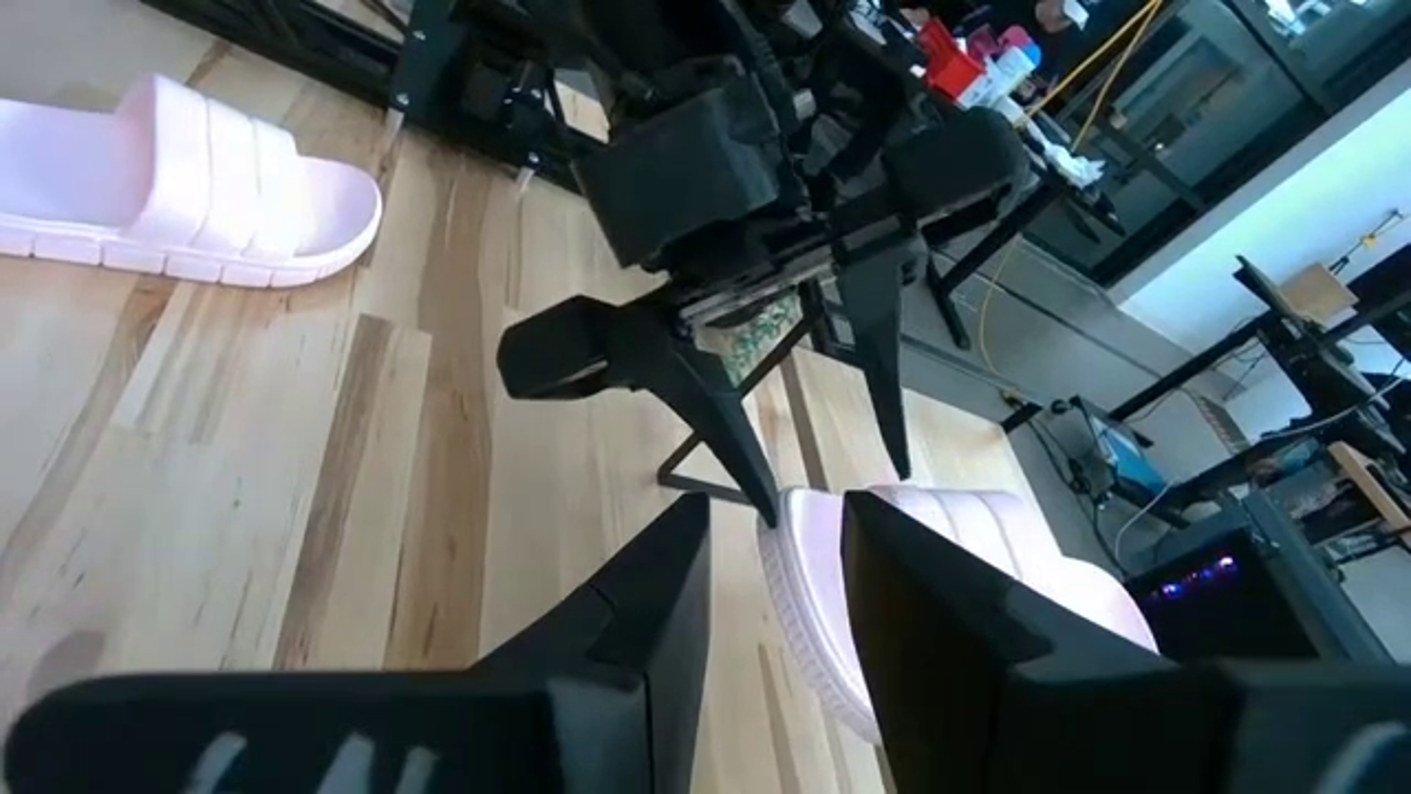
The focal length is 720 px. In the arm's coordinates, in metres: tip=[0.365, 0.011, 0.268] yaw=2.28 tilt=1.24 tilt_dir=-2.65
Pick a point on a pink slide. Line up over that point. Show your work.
Pink slide: at (164, 186)
Going straight down, the gripper lands: below the picture
Gap right in the picture ≈ -0.196 m
Gap up in the picture ≈ 0.250 m
Picture right, in the arm's axes = (cos(yaw), sin(yaw)) = (cos(2.28), sin(2.28)) = (-0.651, 0.759)
Picture up, in the arm's axes = (-sin(yaw), cos(yaw)) = (-0.759, -0.651)
Move = gap right × picture right + gap up × picture up = -0.196 × (-0.651, 0.759) + 0.250 × (-0.759, -0.651) = (-0.062, -0.312) m
New position = tip + move = (0.365, 0.011) + (-0.062, -0.312) = (0.303, -0.301) m
Length of the move = √((-0.062)² + (-0.312)²) = 0.318 m
Lined up to begin with (within 0.02 m)? 0.318 ≥ 0.02, so no
